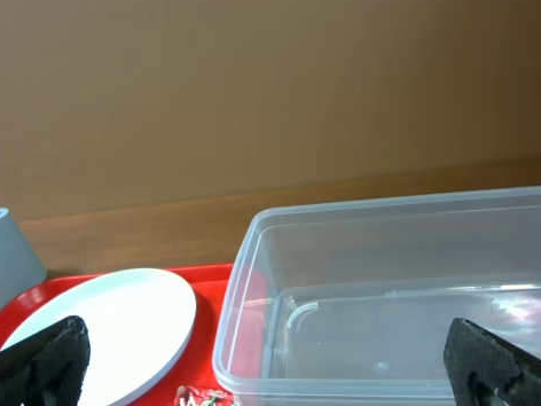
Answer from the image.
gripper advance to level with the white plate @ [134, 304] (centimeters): 24.0
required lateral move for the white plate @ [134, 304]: left
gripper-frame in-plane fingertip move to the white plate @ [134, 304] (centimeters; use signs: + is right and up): (-14.3, -19.6)
